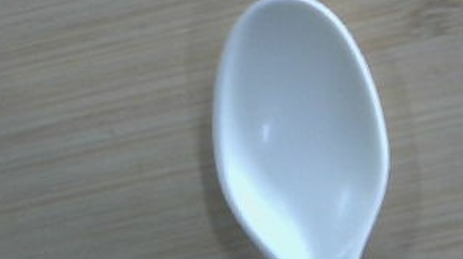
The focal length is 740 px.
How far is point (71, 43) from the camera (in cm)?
15.5
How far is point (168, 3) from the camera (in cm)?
15.5
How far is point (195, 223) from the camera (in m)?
0.154
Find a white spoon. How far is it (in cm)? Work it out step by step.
Position in the image: (299, 125)
Edges: (229, 206), (380, 206)
Size in pixels = 380 - 229 = 151 px
Real size: about 3.0 cm
Depth = focal length * real size / size in pixels = 740 * 3.0 / 151 = 14.7 cm
